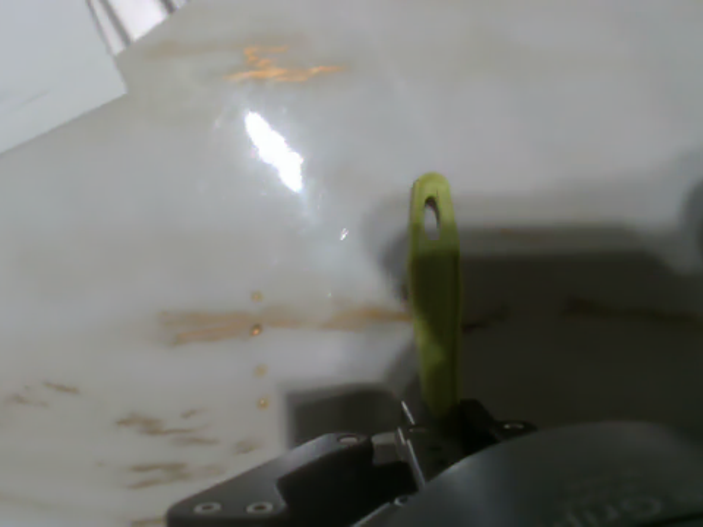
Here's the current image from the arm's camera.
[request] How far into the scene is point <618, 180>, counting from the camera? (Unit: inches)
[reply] 9.7 inches
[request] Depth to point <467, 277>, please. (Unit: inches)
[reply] 9.8 inches
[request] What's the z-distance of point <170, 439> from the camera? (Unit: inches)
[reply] 9.9 inches
